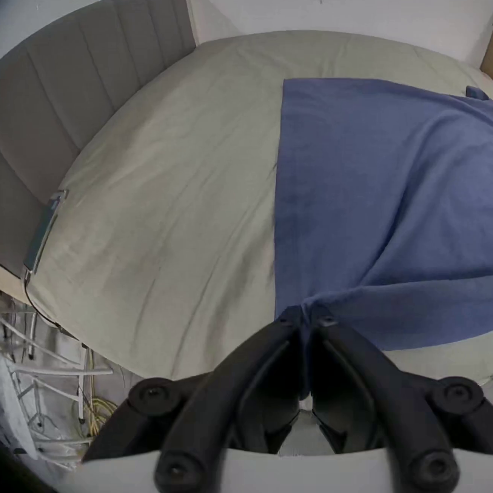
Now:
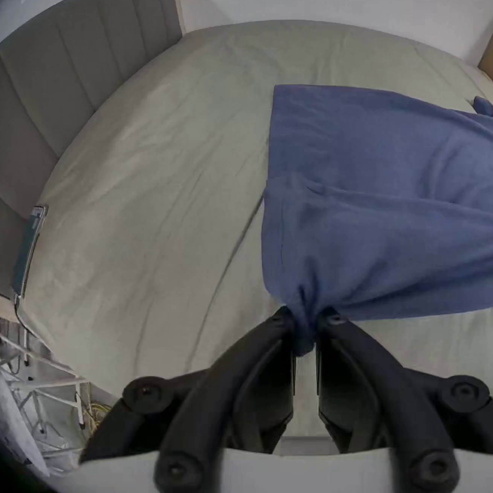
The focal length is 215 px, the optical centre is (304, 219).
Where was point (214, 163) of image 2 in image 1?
[229, 145]
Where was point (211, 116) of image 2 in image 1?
[226, 109]
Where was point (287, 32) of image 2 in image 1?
[294, 40]
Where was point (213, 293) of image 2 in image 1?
[223, 250]
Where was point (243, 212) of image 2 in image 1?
[254, 182]
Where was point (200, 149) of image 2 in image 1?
[216, 135]
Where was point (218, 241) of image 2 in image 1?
[230, 206]
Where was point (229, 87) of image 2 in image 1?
[242, 86]
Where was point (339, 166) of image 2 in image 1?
[342, 145]
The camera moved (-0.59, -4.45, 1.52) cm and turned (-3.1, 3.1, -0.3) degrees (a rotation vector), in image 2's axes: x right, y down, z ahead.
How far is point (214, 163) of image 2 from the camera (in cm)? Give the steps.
Same point in image 1: (229, 145)
Lens distortion: too large to triangulate
Depth by eye ≈ 22.9 cm
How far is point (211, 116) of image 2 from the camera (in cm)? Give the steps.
Same point in image 1: (226, 109)
Lens distortion: too large to triangulate
Depth by eye ≈ 27.4 cm
